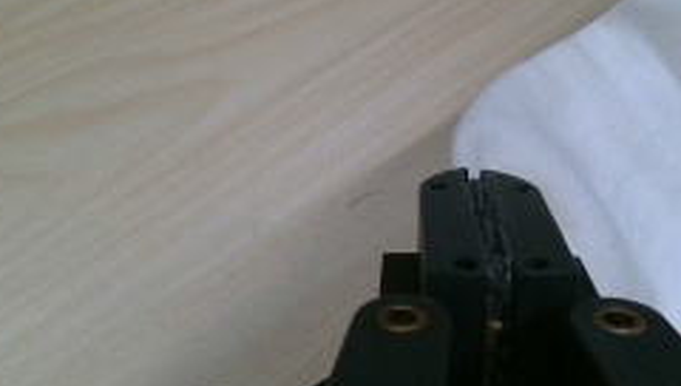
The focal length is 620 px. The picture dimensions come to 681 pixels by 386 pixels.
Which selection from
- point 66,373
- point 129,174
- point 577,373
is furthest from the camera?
point 129,174

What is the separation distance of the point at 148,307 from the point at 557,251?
0.117 m

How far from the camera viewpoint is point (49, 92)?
197 millimetres

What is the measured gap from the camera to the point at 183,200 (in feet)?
0.598

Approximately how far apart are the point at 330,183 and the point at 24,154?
0.282ft

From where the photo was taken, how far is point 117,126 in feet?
0.633

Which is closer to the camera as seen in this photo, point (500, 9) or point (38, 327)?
point (38, 327)

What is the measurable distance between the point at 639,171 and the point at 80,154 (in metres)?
0.153

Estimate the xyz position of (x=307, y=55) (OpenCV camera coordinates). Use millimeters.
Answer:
(-10, -47, 213)

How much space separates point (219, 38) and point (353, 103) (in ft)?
0.166

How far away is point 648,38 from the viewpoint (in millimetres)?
154

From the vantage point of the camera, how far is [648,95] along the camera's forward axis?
5.93 inches

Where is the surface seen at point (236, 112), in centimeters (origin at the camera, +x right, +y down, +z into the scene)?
(-3.2, -2.5, 19.9)

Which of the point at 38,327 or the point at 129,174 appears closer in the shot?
the point at 38,327

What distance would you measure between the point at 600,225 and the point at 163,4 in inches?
6.48

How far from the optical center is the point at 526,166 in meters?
0.121

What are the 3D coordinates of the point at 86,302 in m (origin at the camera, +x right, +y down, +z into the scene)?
(-0.064, 0.028, 0.166)

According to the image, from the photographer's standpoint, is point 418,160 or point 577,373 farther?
point 418,160

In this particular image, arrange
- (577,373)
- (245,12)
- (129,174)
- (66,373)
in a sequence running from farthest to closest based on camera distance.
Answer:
(245,12) > (129,174) > (66,373) > (577,373)

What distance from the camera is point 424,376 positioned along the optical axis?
63 mm

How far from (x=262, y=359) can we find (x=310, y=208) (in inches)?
1.79

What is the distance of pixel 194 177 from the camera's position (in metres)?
0.186

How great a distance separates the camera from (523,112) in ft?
0.423
